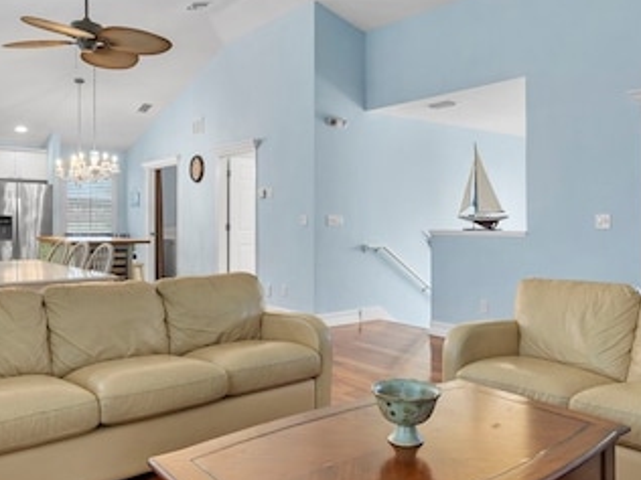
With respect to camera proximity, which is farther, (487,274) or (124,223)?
(124,223)

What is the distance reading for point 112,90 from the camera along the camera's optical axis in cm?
836

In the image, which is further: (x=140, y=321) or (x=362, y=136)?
(x=362, y=136)

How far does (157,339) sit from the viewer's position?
312 cm

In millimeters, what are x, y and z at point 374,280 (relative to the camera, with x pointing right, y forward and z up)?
(625, 6901, -467)

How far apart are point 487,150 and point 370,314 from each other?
315 centimetres

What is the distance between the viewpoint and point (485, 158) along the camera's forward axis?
840 cm

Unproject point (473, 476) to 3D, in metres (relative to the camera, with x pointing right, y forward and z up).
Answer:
(0.40, 1.57, -0.62)

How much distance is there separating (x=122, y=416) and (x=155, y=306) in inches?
29.4

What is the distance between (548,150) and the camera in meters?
5.01

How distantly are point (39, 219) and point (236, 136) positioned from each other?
4340 mm

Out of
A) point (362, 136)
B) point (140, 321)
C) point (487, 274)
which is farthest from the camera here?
point (362, 136)

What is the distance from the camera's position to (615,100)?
457 centimetres

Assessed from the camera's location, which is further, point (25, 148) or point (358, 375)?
point (25, 148)

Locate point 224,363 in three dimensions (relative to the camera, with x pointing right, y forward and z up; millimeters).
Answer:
(-465, 2943, -602)

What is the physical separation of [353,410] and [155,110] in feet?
26.5

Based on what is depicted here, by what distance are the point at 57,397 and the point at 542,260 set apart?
3.99 metres

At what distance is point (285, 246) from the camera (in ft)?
22.3

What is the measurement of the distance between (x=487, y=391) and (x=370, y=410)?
0.51 metres

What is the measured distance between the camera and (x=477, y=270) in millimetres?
5658

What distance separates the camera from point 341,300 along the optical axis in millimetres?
6600

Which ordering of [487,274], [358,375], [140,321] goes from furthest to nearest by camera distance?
[487,274], [358,375], [140,321]

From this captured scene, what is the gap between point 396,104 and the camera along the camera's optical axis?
6.43 meters
